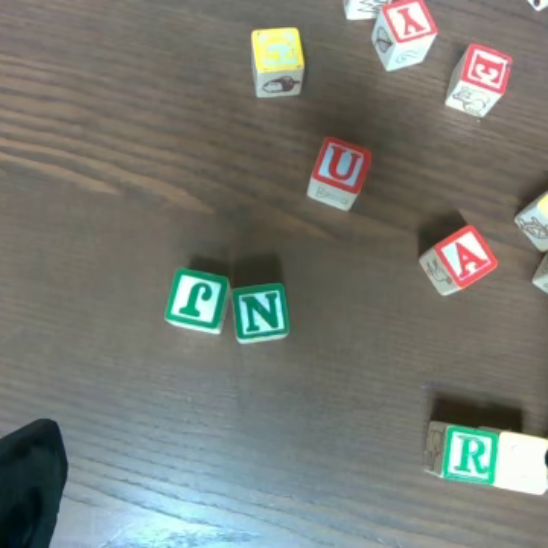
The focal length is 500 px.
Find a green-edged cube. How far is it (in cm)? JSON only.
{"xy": [461, 448], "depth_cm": 26.9}
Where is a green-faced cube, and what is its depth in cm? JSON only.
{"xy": [198, 291], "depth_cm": 27.3}
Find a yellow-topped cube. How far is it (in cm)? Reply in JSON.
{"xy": [276, 54], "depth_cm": 30.6}
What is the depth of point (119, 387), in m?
0.29
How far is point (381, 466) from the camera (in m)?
0.29
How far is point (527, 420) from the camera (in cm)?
30.5
